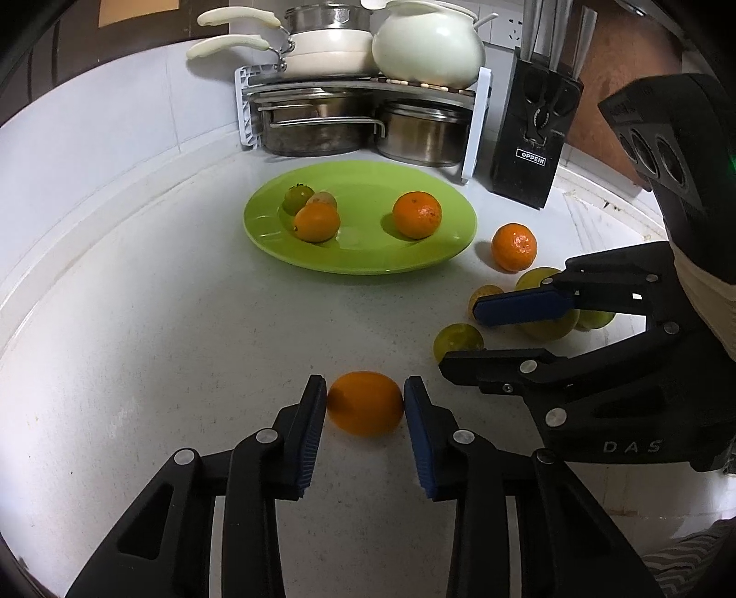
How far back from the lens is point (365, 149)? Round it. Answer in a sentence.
By my estimate, point (365, 149) is 0.43 m from the camera.
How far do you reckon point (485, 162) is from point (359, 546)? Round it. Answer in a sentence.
Point (485, 162) and point (359, 546) are 0.56 m apart.
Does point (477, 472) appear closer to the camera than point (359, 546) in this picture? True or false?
True
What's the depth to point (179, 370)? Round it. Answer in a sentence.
The distance from the camera to point (179, 370) comes out to 0.15 m.
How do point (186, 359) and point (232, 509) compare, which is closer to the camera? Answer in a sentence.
Of the two, point (186, 359) and point (232, 509), the one nearest the camera is point (232, 509).
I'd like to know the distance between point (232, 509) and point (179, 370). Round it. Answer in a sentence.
The Euclidean distance from point (232, 509) to point (179, 370) measures 0.13 m.
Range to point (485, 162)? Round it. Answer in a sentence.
The distance from the camera to point (485, 162) comes out to 0.44 m.
